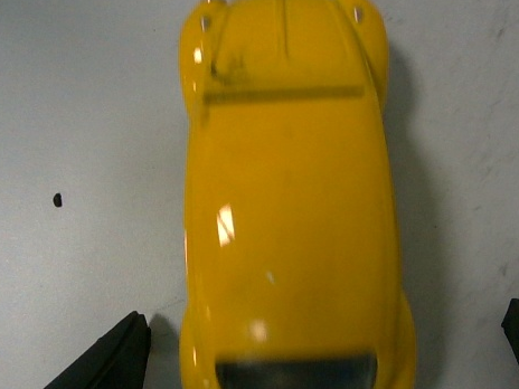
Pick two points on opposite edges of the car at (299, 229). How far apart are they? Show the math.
Real size ≈ 3.8 cm
Edges: (185, 239), (397, 222)
Size in pixels = √((397 − 185)² + (239 − 222)²) = 213 px
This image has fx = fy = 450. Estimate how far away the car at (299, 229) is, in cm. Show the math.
Depth = focal length × real size ÷ size in pixels = 450 × 3.8 ÷ 213 = 8.0 cm
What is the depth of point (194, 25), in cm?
9.2
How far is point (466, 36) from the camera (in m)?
0.12
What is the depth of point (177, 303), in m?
0.10
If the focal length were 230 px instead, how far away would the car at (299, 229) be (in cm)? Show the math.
Depth = focal length × real size ÷ size in pixels = 230 × 3.8 ÷ 213 = 4.1 cm
